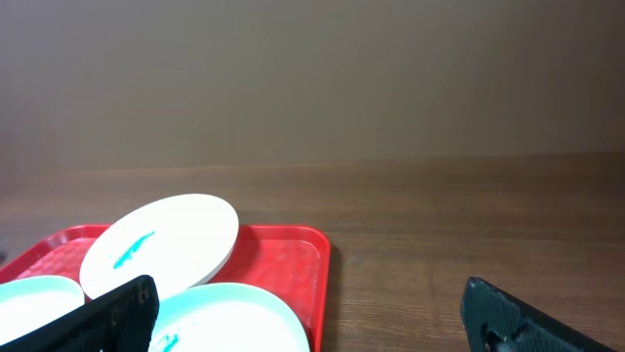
Can you estimate how far the point at x=362, y=230 is from the red tray near x=292, y=255?
A: 175mm B: 102mm C: 300mm
B
Can you estimate how far the point at x=545, y=104 is from the white plate near x=160, y=242?
A: 1788mm B: 1072mm C: 642mm D: 385mm
C
Can you estimate how far the point at x=520, y=252 is from the point at x=49, y=298?
A: 528mm B: 291mm
A
Can you estimate how far the point at x=260, y=238 is from the point at x=321, y=148?
A: 258mm B: 169mm
A
Please tell me the depth of the red tray near x=292, y=255 as seen from the camera.
A: 197mm B: 102mm C: 383mm D: 52mm
C
